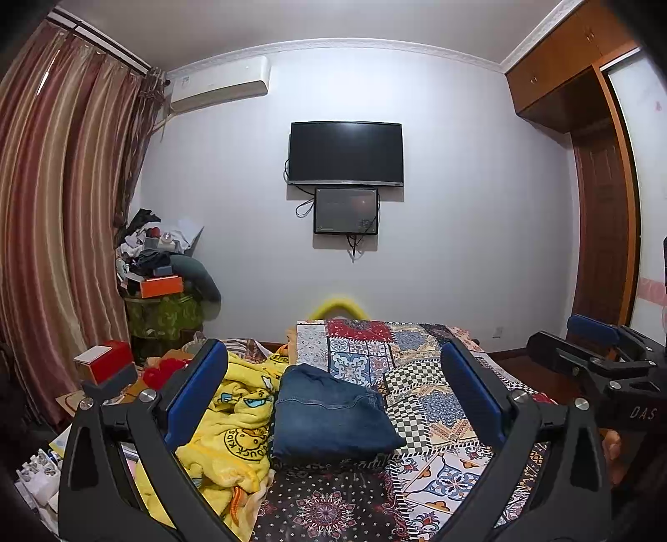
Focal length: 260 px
(1) At which pixel can you see the crumpled yellow duck-print blanket, and how far away, in m? Don't guess: give "NOT_FOUND" if it isn't shown.
Solution: (234, 430), 0.45 m
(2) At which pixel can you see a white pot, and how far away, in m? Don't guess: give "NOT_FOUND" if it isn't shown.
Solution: NOT_FOUND
(3) Please tell me the depth of the television seen at (346, 152) as seen from the camera. (Unit: m) Number only. Don't guess: give "NOT_FOUND" if it isn't shown.
Solution: 1.49
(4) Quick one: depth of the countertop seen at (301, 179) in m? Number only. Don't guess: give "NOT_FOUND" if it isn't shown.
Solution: NOT_FOUND
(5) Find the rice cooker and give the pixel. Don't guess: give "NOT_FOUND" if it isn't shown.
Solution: NOT_FOUND
